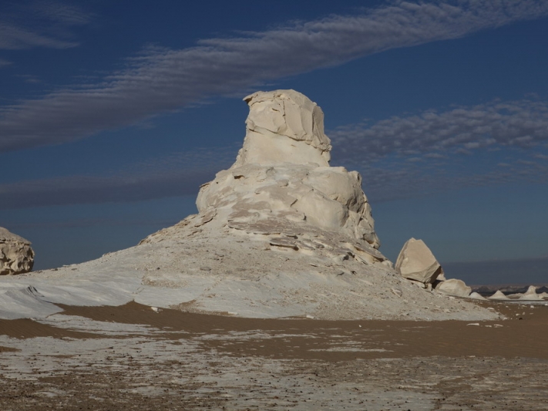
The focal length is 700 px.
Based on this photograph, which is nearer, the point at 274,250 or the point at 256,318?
the point at 256,318

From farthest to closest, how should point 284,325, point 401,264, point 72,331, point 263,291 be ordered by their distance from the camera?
point 401,264 > point 263,291 > point 284,325 > point 72,331

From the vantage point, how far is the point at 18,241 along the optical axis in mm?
40723

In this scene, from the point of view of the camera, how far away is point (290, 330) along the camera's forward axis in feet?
61.9

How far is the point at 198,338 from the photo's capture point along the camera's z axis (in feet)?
54.6

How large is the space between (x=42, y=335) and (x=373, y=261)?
18.9 m

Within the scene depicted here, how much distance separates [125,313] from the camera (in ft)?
65.3

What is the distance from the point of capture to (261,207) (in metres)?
32.5

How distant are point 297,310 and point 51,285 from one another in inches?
308

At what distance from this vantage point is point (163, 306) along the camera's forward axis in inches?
854

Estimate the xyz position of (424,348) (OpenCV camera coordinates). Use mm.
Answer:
(3462, 3284, 16020)

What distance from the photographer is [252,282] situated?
24856 millimetres

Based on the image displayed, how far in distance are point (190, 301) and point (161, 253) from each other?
201 inches

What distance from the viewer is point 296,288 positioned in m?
25.2

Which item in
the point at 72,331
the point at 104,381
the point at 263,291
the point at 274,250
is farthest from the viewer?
the point at 274,250

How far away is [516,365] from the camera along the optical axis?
43.6 feet

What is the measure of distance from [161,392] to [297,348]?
594 cm

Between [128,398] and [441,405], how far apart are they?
13.6 ft

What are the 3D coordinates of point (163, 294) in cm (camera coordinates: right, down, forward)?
(-359, 291, 2277)

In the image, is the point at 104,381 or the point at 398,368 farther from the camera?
the point at 398,368

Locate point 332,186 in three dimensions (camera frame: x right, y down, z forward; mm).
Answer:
(2886, -949, 34310)

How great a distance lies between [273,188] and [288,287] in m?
9.02
